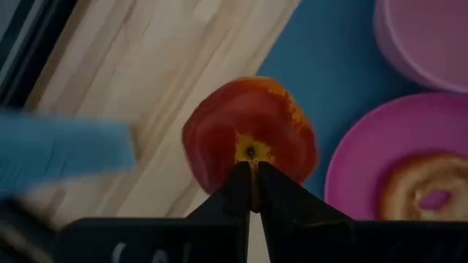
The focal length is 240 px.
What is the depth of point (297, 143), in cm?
11.2
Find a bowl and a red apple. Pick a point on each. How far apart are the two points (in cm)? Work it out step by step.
Bowl: at (420, 25), depth ≈ 23.0 cm
Red apple: at (247, 125), depth ≈ 11.2 cm
Difference in the image plane ≈ 20.3 cm
Depth difference = 23.0 - 11.2 = 11.8 cm
Straight-line distance = √(difference in the image plane² + depth difference²) = √(20.3² + 11.8²) = 23.5 cm
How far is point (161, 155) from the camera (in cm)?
28.7
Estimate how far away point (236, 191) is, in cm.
7.5
